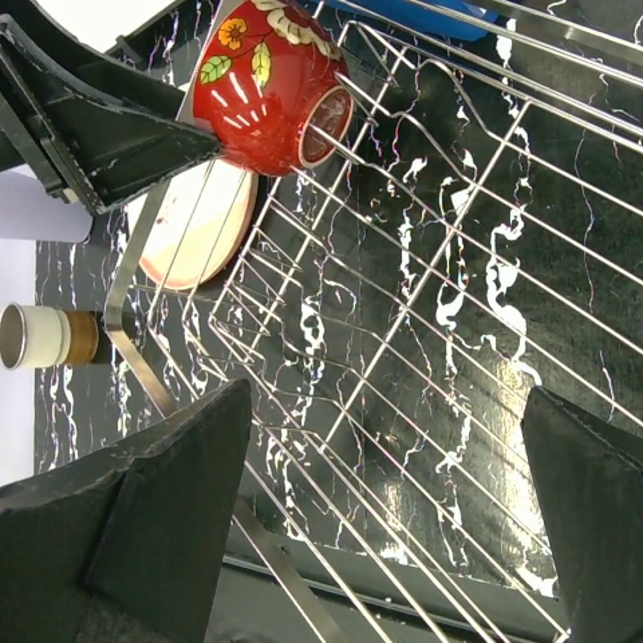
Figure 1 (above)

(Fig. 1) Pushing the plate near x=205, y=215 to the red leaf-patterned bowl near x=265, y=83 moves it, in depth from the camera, closer
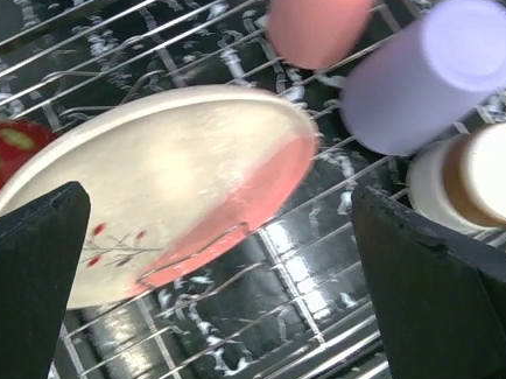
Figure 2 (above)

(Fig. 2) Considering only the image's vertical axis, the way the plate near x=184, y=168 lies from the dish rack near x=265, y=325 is up.
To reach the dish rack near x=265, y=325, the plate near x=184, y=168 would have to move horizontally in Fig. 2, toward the right.
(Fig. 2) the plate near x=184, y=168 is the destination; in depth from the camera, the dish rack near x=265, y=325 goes closer
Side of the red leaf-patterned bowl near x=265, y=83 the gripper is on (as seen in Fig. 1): right
